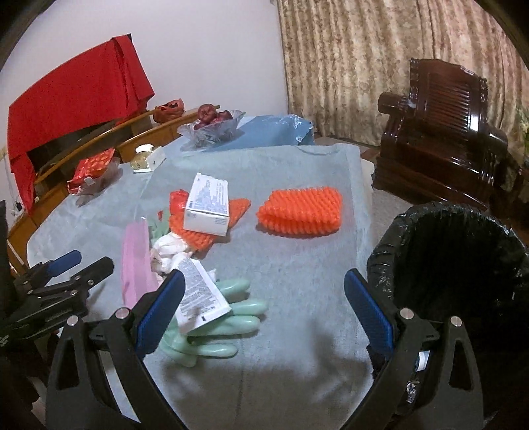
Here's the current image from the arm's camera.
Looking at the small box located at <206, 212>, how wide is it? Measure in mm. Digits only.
54
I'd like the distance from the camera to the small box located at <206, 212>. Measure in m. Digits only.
0.237
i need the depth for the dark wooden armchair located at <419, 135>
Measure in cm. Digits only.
102.3
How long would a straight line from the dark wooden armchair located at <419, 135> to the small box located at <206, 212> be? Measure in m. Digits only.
1.504
